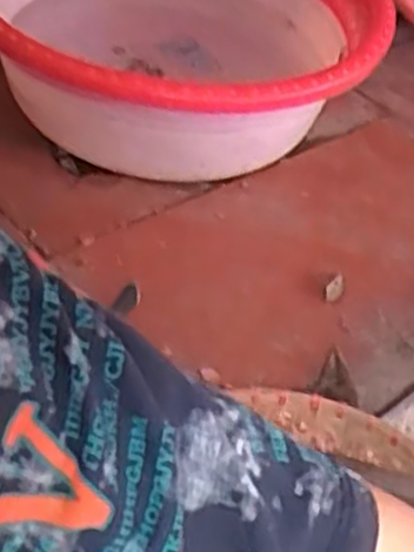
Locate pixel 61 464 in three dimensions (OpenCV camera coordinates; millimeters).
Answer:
(-37, 48, 219)

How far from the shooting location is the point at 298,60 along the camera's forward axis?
1.133 metres

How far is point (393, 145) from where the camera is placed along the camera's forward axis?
1.072 meters

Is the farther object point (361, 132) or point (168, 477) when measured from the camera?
point (361, 132)

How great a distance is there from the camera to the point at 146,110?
0.794 meters

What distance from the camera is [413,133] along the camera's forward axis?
111.2cm

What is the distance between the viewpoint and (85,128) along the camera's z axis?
871 mm

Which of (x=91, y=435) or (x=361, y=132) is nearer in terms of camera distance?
(x=91, y=435)

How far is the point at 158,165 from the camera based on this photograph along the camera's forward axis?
907 millimetres

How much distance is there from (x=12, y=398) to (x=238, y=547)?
8.3 centimetres

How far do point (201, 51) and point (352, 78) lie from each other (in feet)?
1.020

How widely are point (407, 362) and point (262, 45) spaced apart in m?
0.516

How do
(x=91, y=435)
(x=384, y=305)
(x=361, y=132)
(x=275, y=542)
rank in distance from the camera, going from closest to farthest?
(x=91, y=435), (x=275, y=542), (x=384, y=305), (x=361, y=132)

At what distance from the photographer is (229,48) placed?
1.107 meters

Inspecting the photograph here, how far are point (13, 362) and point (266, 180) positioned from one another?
2.596ft

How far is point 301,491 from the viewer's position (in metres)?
0.261

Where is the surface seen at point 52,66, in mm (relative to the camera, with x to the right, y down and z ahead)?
(-141, -191, 790)

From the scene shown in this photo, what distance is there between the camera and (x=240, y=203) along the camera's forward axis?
969 millimetres

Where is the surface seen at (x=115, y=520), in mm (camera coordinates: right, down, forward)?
(-24, 64, 222)

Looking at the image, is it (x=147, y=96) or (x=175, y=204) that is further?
(x=175, y=204)

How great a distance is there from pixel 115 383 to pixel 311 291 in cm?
62.6

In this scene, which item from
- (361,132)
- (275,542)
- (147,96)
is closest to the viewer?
(275,542)

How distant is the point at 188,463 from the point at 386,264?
699 millimetres
